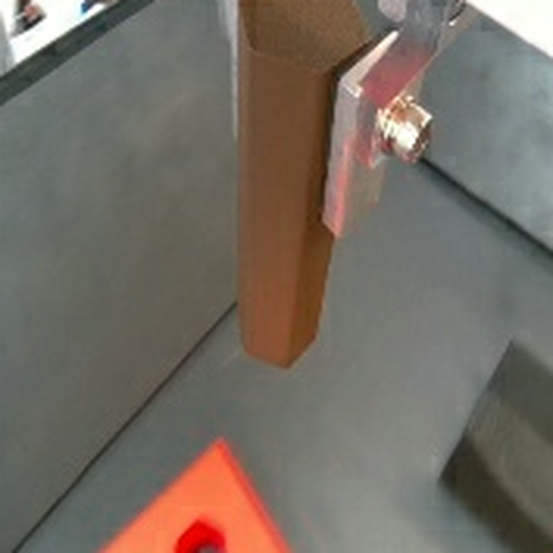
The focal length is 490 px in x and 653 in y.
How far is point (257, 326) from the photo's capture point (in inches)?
7.13

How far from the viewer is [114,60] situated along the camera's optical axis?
0.392 metres

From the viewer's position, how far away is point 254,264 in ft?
0.537

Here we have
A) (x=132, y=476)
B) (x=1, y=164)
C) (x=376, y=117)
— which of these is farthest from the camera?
(x=132, y=476)

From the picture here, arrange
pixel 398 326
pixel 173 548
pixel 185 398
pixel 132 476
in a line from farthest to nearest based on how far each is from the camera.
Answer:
pixel 398 326, pixel 185 398, pixel 132 476, pixel 173 548

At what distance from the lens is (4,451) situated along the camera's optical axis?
357 mm

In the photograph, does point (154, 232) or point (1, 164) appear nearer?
point (1, 164)

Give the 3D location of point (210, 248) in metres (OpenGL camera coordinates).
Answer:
(-0.060, 0.019, -0.445)

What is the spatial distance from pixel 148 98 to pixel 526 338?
1.235 feet

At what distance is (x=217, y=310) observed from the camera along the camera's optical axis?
0.451 metres

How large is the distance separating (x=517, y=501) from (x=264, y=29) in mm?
312

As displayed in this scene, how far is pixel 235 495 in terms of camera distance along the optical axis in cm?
33.9

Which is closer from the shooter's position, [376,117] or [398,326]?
[376,117]

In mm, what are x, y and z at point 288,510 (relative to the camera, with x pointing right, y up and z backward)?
(10, -137, -383)

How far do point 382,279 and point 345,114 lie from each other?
0.382m

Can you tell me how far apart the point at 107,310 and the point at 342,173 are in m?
0.317

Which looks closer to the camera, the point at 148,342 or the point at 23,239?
the point at 23,239

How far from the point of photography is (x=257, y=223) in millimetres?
151

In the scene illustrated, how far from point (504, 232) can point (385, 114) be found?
1.491ft

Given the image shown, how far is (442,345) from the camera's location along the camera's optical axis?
45.0 cm

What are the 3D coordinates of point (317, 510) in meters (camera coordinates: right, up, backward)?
(0.032, -0.137, -0.383)

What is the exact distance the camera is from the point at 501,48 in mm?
509

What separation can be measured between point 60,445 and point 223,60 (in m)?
0.282
